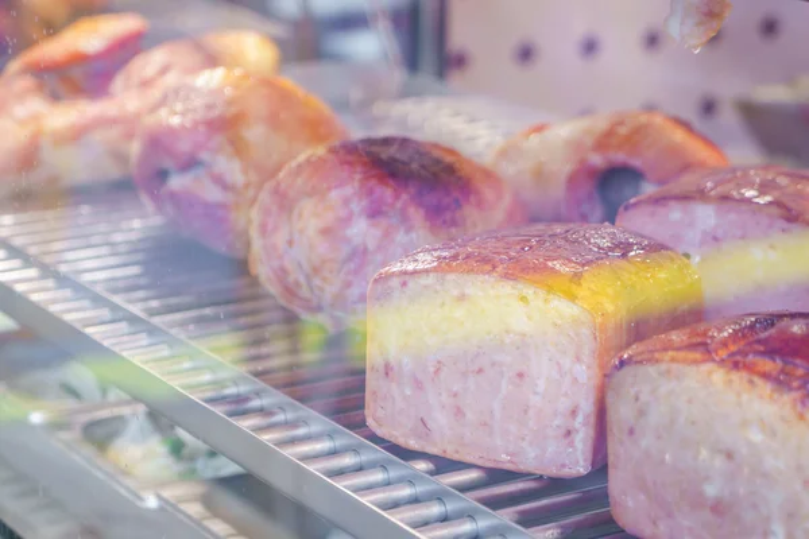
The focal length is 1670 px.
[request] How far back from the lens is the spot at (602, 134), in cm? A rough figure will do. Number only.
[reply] 100
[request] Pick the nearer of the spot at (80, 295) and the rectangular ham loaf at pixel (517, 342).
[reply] rectangular ham loaf at pixel (517, 342)
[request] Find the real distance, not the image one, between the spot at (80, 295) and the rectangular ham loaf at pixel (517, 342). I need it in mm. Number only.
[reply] 297
